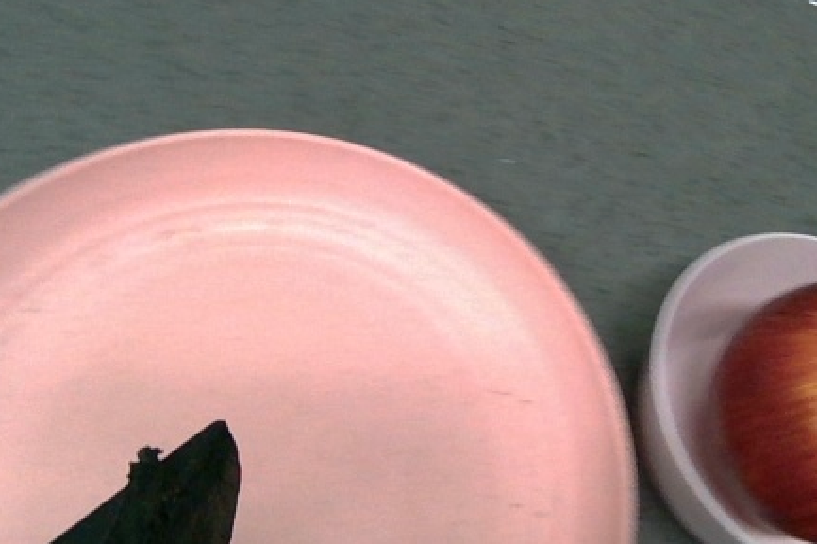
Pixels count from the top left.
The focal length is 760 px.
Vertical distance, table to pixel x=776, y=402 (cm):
6.2
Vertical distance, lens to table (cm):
24.4
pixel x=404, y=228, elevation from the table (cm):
2.1
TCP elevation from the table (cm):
14.9
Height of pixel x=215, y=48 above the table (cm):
0.0
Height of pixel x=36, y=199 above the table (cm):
3.0
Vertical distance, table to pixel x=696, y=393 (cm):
1.9
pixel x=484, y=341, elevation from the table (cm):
1.5
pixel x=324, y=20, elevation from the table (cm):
0.0
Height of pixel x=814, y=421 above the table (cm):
6.7
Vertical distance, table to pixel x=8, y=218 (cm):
2.9
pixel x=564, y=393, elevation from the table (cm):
2.3
